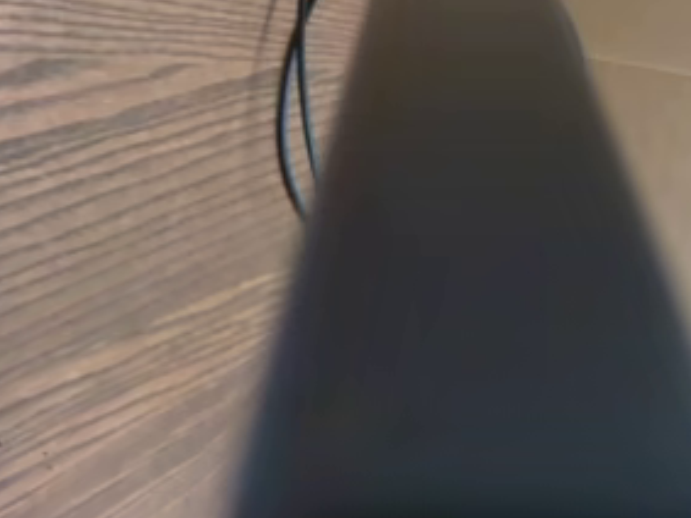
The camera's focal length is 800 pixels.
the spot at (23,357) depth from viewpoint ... 0.316 meters
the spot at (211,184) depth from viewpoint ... 0.401 meters
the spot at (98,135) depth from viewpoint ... 0.323 meters
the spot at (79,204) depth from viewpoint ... 0.323 meters
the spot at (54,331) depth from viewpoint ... 0.328 meters
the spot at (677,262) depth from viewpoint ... 0.931 meters
